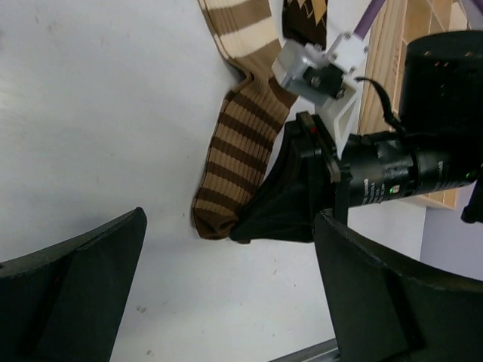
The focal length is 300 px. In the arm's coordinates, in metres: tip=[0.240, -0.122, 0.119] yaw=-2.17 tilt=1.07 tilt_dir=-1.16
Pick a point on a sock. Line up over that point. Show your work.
Sock: pixel (255, 107)
Spot straight below the gripper: (133, 199)
Error right in the image ≈ 0.118 m
Error up in the image ≈ 0.086 m
Image right, in the arm's axes = (cos(yaw), sin(yaw)) = (cos(-2.17), sin(-2.17)) = (-0.564, -0.826)
Image up, in the arm's axes = (-sin(yaw), cos(yaw)) = (0.826, -0.564)
Move = error right × image right + error up × image up = 0.118 × (-0.564, -0.826) + 0.086 × (0.826, -0.564) = (0.004, -0.146) m
Target = tip + move = (0.240, -0.122) + (0.004, -0.146) = (0.244, -0.268) m
Length of the move = √(0.004² + (-0.146)²) = 0.146 m
Lined up already (within 0.02 m)? 0.146 ≥ 0.02, so no
